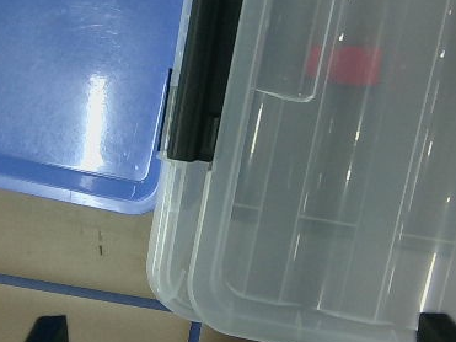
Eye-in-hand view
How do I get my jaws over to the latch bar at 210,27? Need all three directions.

0.7 centimeters to the left; 9.1 centimeters up; 19.7 centimeters forward.

